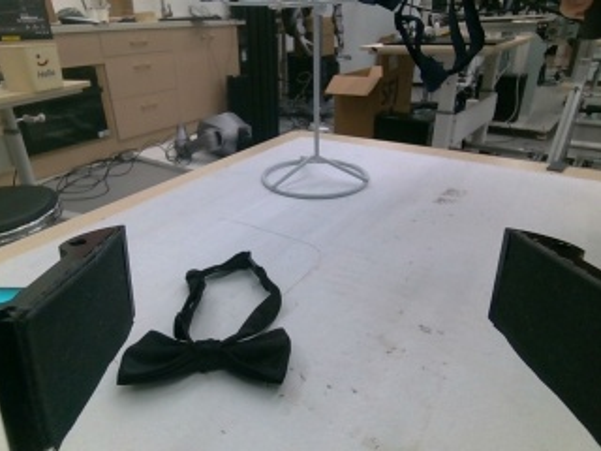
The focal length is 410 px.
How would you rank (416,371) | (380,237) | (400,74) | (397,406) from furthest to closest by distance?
(400,74) → (380,237) → (416,371) → (397,406)

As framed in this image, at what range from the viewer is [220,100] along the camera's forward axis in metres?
3.391

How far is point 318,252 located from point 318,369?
0.443 ft

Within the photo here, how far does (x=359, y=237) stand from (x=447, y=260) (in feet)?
0.262

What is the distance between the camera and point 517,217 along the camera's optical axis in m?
0.431

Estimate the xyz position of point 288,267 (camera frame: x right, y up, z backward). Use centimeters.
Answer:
(-1.1, -3.6, -34.4)

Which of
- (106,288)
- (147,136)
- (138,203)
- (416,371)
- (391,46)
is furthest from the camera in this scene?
(147,136)

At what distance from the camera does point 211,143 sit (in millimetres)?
2514

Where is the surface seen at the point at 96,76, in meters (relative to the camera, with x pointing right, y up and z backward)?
(-1.321, 0.969, -2.540)

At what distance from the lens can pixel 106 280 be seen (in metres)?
0.074

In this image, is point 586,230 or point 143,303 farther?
point 586,230

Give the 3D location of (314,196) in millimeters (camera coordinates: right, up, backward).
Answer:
(15, 33, -473)

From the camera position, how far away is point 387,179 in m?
0.530

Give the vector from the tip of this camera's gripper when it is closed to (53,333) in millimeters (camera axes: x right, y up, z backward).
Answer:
(-38, -9, 56)

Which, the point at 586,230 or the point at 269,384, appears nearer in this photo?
the point at 269,384

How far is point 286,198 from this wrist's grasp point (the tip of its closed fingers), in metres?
0.364

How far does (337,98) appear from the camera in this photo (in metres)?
2.274

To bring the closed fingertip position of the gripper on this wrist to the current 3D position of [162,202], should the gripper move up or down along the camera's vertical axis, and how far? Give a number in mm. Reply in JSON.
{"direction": "up", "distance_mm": 35}

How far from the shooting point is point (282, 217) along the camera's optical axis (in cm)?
43.1

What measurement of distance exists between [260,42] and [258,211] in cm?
192.6

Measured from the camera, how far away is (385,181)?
0.521 metres

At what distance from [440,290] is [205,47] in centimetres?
328.7

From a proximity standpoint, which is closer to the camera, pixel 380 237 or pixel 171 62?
pixel 380 237

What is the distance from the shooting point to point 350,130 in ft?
7.641

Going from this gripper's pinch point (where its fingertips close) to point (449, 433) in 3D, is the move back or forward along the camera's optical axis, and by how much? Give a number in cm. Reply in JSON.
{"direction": "forward", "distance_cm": 9.5}

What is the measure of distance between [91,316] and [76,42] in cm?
289.7
